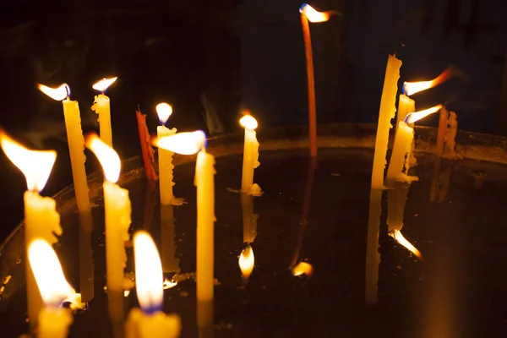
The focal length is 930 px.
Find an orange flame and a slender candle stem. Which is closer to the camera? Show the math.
Orange flame: at (48, 273), depth ≈ 55.5 cm
Slender candle stem: at (309, 84), depth ≈ 93.4 cm
Comparison: 55.5 < 93.4
Answer: orange flame
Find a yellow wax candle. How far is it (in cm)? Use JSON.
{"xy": [202, 215], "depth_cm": 62.5}
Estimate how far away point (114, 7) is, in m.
1.054
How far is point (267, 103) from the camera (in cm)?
127.1
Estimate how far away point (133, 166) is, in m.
0.881
